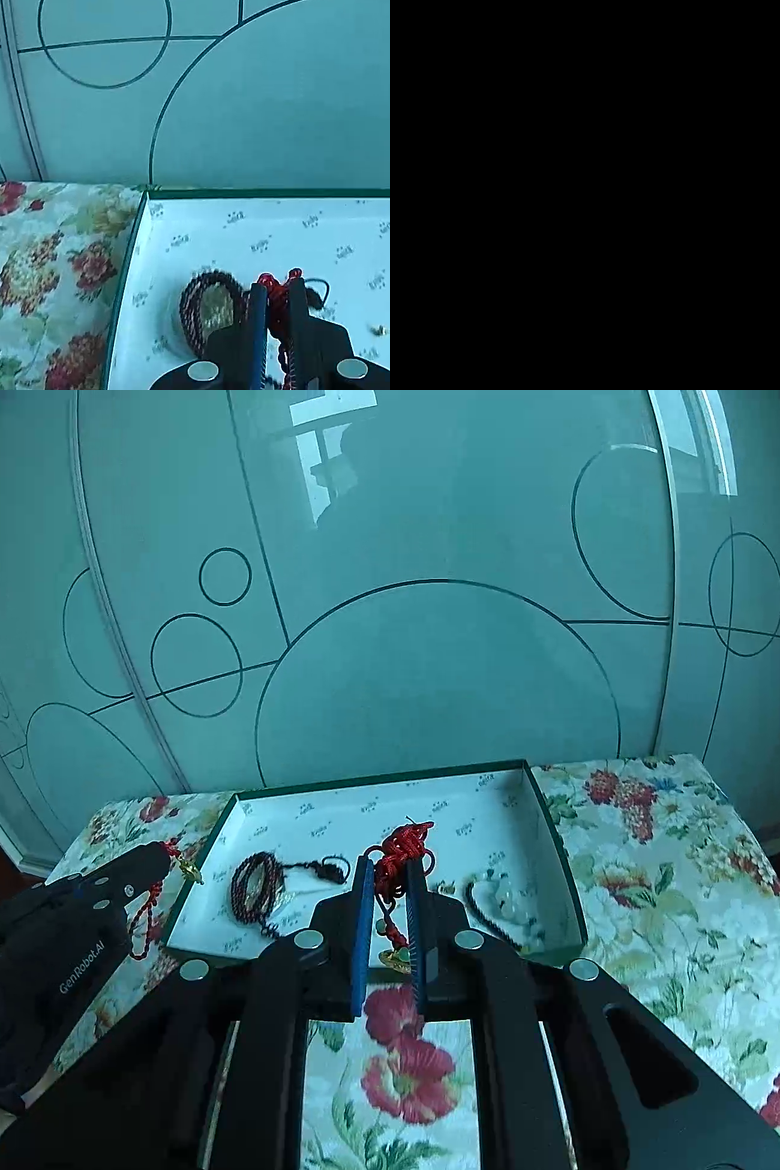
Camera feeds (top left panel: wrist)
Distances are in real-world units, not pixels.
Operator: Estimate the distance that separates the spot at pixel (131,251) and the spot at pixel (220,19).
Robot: 230 mm
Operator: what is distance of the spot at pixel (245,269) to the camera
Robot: 325 mm
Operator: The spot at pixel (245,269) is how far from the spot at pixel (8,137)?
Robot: 354 mm
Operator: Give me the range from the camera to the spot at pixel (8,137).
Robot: 469 mm
